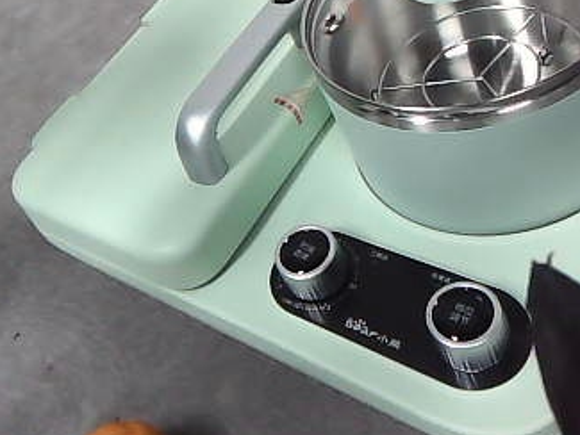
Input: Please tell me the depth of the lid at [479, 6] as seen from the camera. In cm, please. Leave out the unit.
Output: 37
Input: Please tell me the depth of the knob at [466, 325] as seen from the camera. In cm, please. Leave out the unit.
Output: 35
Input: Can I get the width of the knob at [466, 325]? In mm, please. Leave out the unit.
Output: 31
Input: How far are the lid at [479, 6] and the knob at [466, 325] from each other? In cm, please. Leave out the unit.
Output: 14
